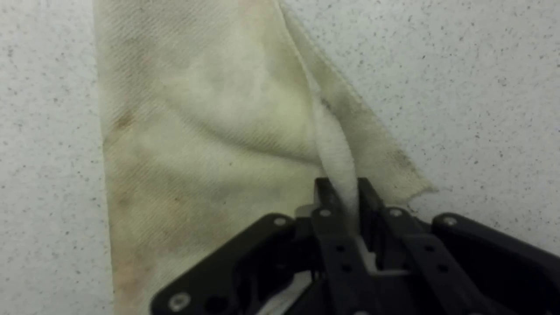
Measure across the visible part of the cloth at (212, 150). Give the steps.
Physical size ≈ 17.4 cm
Edges: (104, 158), (390, 137)
Size in the image = √((390 - 104)² + (158 - 137)²) = 287 px
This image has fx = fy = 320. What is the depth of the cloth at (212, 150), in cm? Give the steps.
Distance = focal length × physical size / size in the image = 320 × 17.4 / 287 = 19.4 cm
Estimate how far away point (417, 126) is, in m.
0.201
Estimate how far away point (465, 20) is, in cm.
18.8
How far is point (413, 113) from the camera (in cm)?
19.9
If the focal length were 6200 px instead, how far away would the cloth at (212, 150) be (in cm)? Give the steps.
Distance = focal length × physical size / size in the image = 6200 × 17.4 / 287 = 375.9 cm
